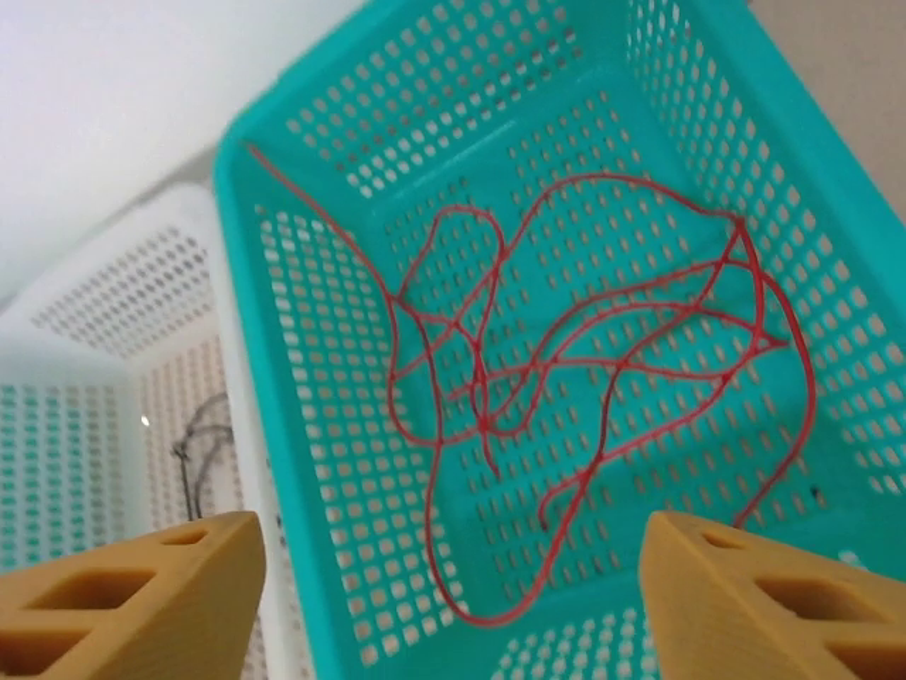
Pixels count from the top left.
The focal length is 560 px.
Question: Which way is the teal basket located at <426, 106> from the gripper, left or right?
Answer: left

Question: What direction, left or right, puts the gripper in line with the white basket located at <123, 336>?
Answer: left

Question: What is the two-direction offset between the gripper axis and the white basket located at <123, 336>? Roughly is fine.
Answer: 27 centimetres left, 13 centimetres down

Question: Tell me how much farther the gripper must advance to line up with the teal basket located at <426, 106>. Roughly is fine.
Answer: 30 centimetres

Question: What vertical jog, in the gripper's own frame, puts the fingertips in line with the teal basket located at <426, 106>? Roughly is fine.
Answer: 4 centimetres up

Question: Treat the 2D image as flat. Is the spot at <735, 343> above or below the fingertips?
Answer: above

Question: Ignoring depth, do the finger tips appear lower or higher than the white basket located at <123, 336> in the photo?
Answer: lower

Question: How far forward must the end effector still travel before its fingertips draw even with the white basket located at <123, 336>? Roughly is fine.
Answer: 33 centimetres

